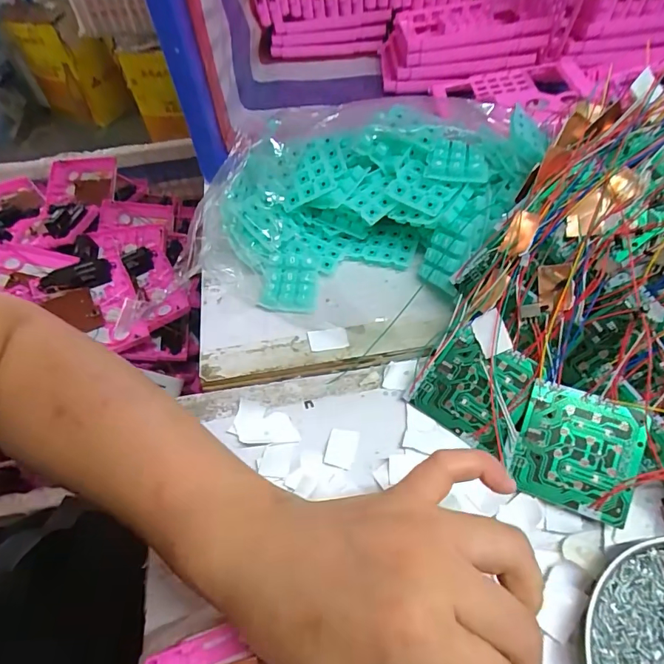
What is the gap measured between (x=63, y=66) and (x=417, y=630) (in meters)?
2.193

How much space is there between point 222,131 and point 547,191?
35.3 centimetres

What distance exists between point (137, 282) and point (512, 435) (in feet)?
2.136

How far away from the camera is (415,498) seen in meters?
0.198

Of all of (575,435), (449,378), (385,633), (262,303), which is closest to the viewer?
(385,633)

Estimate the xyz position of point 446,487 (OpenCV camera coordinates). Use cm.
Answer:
(5.3, 7.2, 20.5)

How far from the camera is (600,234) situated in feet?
0.941

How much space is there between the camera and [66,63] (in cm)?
168.9

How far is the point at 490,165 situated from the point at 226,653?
1.246 ft

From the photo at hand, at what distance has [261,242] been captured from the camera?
383mm

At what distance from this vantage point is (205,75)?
0.430 meters

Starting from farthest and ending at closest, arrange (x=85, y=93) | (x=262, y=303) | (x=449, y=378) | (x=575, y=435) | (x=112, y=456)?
(x=85, y=93)
(x=262, y=303)
(x=449, y=378)
(x=575, y=435)
(x=112, y=456)

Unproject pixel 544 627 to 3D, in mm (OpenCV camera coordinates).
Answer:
(116, 162, 242)

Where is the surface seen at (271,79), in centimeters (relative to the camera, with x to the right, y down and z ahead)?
(-8.4, -35.0, 61.3)

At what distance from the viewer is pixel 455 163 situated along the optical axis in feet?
1.184

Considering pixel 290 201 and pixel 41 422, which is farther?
pixel 290 201

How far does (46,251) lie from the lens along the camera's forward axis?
730 millimetres

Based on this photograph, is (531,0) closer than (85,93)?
Yes

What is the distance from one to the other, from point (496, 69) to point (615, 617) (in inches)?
21.72

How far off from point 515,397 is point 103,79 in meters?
2.018

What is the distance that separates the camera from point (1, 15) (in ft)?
5.302

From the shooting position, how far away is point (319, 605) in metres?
0.163

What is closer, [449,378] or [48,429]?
[48,429]
